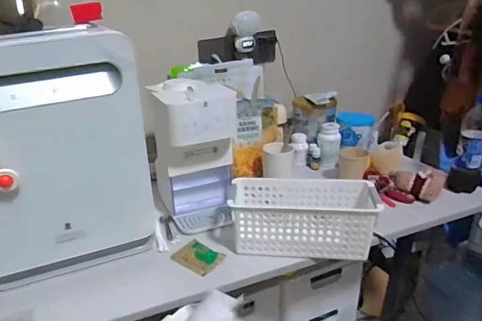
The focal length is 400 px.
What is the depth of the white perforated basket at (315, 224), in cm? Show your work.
Opposite edges: (227, 201), (384, 207)
Actual size ≈ 32.0 cm
Size in the image = √((384 − 227)² + (207 − 201)²) = 157 px
Depth = focal length × actual size / size in the image = 400 × 32.0 / 157 = 81.5 cm
